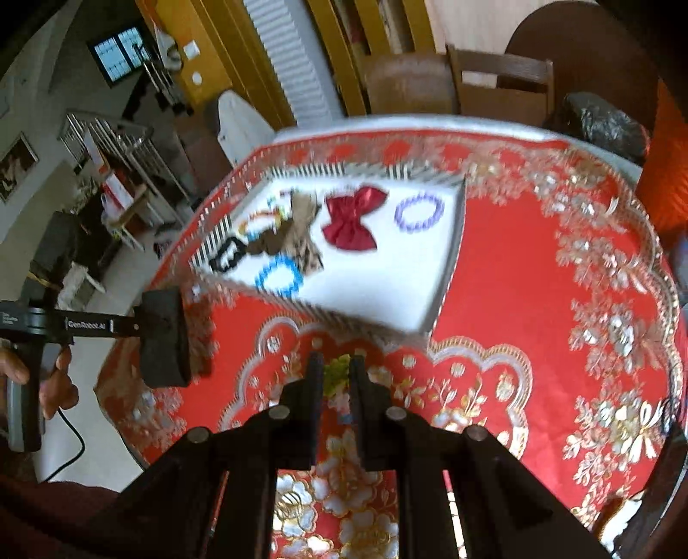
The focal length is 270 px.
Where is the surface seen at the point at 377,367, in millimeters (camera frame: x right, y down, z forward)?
(40, 66, 228)

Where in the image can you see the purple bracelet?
(419,211)

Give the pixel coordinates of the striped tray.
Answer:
[447, 275]

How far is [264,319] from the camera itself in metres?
0.29

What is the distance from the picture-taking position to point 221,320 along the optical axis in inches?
12.28

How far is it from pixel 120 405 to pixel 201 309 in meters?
0.22

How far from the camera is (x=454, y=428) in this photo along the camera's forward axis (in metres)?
0.18

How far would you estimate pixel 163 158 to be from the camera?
174.1 cm

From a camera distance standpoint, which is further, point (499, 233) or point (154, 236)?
point (154, 236)

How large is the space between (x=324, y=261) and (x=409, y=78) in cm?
91.0

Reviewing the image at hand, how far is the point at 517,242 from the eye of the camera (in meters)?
0.25

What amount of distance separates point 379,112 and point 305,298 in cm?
97.7

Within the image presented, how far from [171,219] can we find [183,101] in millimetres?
1945

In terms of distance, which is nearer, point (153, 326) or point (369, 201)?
point (153, 326)

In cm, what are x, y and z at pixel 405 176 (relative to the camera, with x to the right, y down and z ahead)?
(10.2, -16.3, 32.9)

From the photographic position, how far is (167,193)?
2.05 m

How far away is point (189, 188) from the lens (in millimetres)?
2132

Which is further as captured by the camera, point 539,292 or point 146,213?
point 146,213

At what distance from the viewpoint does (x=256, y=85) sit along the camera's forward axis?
898 millimetres
